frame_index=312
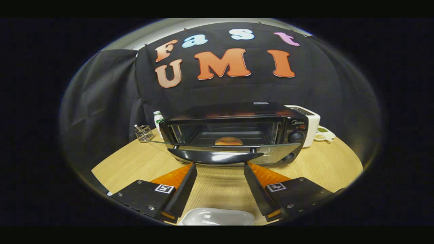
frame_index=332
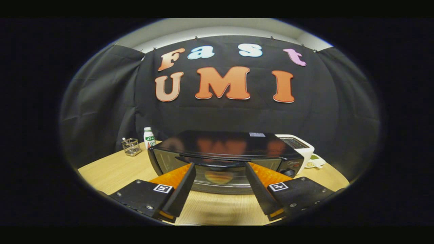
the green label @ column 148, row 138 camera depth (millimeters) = 499
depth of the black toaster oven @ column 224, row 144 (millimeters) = 290
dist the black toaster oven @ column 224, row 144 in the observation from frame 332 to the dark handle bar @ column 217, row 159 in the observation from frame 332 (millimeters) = 83
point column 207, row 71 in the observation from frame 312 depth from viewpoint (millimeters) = 708
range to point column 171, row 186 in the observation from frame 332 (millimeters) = 76
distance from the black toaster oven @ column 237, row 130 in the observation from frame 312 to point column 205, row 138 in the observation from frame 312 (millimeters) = 136
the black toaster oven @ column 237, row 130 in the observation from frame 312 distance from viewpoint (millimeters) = 445
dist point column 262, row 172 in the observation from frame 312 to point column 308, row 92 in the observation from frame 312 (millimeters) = 846
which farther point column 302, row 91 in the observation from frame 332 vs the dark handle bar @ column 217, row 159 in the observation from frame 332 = point column 302, row 91 in the observation from frame 332
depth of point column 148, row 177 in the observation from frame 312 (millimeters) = 284
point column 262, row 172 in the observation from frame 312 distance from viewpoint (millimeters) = 113
